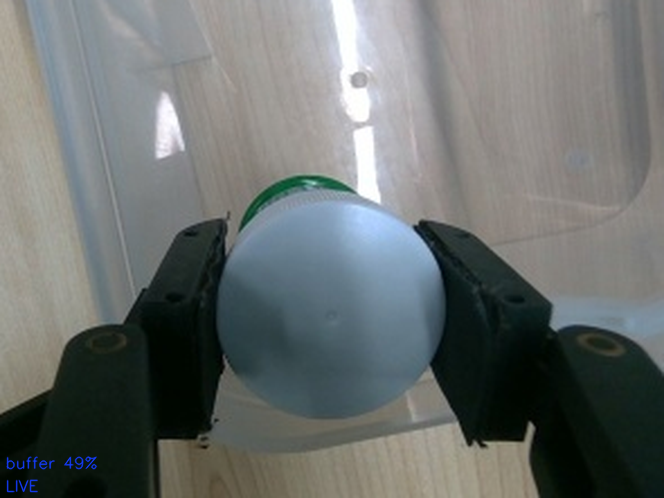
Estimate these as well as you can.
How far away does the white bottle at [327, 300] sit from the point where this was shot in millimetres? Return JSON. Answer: {"answer_mm": 84}
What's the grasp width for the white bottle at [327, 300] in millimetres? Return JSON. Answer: {"answer_mm": 40}
